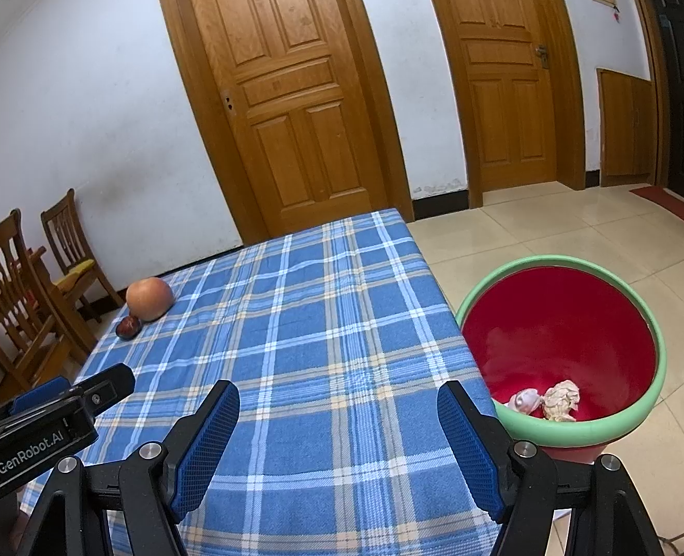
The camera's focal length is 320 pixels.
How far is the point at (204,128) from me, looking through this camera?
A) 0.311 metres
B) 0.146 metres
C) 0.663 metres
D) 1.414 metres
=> D
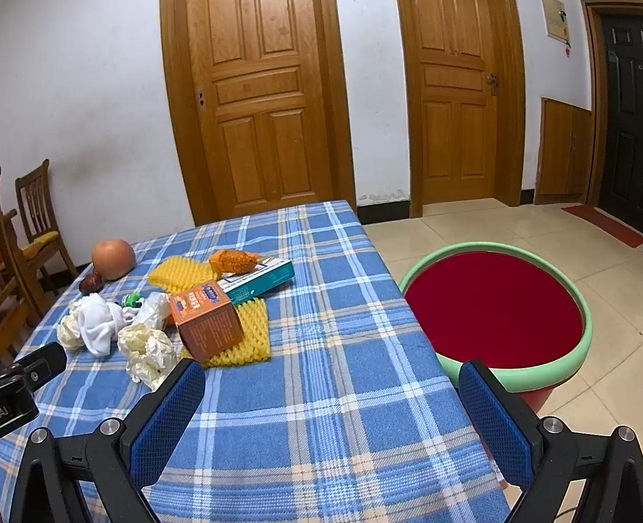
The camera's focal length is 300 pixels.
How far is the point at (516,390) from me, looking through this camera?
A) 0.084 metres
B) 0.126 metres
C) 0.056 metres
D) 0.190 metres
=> D
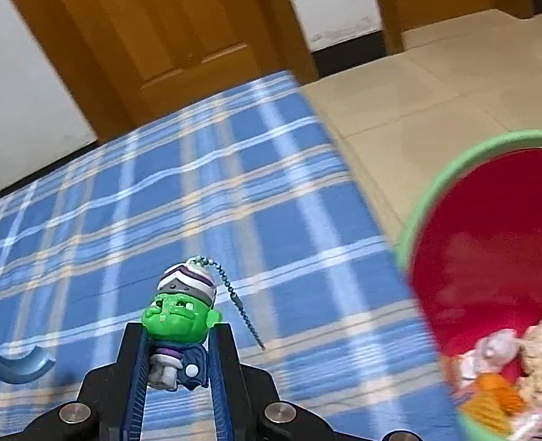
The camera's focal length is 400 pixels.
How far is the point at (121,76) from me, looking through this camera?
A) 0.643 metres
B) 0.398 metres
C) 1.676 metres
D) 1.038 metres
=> C
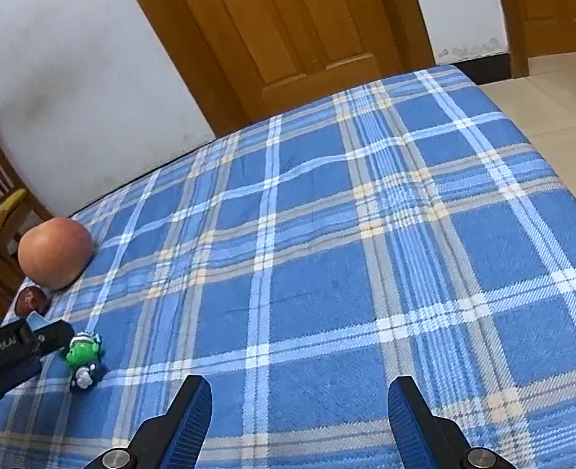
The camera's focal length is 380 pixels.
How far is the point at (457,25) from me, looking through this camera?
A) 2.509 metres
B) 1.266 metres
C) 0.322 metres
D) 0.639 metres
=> B
